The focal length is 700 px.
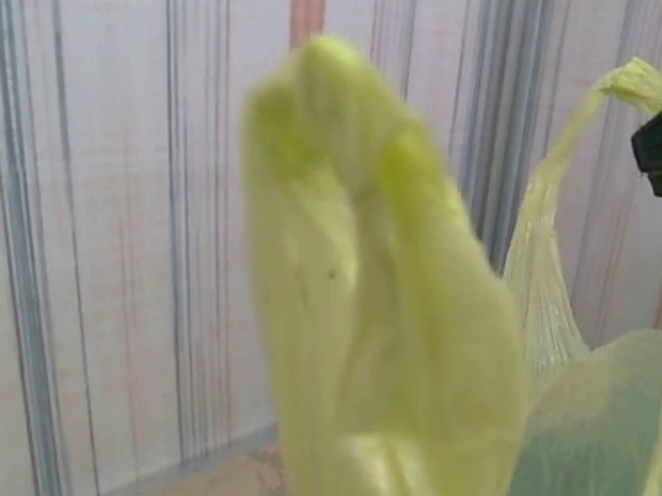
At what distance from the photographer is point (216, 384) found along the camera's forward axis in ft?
2.310

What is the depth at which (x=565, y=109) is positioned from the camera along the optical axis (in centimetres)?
81.1

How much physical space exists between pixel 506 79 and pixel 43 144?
541 mm

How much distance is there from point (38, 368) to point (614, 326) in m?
0.618

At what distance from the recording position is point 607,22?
2.486 ft

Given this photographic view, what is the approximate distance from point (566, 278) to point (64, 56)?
60.3 centimetres

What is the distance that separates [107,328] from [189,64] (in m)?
0.235

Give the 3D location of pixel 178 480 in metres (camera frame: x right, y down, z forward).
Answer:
(-0.140, 0.215, 0.643)

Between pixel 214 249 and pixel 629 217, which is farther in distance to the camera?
pixel 629 217

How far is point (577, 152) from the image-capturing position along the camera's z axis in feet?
2.643

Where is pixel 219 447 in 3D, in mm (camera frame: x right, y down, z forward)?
(-115, 207, 723)

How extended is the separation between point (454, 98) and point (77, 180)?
1.492 feet

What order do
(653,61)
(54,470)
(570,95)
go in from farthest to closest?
(570,95), (653,61), (54,470)

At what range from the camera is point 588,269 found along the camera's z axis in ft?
2.680

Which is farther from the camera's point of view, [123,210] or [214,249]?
[214,249]

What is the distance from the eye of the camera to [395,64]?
75.2 centimetres

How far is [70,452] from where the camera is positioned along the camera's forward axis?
24.22 inches

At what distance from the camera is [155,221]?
616 millimetres

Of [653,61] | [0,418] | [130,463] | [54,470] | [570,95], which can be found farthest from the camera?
[570,95]

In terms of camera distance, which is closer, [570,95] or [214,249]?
[214,249]

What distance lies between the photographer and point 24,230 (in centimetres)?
54.6

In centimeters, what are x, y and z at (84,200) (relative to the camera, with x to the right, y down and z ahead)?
(-19.4, -3.8, 57.0)

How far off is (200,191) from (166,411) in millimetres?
214
